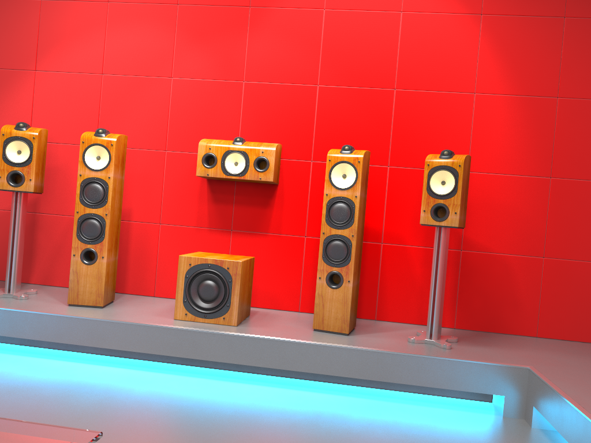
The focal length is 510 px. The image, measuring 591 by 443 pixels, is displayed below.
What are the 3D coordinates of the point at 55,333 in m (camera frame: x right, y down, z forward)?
(-1.29, 0.60, 2.74)

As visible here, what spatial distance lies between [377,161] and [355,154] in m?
0.55

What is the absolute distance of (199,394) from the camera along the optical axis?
2425 millimetres

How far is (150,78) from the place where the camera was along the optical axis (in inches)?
138

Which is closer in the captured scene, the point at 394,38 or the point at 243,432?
the point at 243,432

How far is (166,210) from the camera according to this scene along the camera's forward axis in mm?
3486

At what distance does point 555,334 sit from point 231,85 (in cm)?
262

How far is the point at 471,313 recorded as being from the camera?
3242 mm

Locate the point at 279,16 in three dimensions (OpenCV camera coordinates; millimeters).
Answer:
(-109, -1361, 3394)

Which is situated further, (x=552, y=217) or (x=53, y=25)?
(x=53, y=25)

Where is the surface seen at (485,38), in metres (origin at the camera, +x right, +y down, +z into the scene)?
(1.20, -1.15, 3.23)

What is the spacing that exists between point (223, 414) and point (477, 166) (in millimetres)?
2142

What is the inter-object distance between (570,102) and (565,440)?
2.01 metres

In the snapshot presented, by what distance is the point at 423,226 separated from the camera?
10.8 ft

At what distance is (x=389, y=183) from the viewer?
10.8 feet

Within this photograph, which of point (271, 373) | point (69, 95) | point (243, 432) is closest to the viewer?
point (243, 432)

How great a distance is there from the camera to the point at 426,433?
218cm

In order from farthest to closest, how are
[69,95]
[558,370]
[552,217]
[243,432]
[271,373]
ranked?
[69,95]
[552,217]
[271,373]
[558,370]
[243,432]

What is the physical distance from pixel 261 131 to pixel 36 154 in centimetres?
138

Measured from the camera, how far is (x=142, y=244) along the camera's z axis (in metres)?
3.50

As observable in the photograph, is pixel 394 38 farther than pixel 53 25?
No

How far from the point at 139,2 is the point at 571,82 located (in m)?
2.87

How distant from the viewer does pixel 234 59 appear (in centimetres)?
343
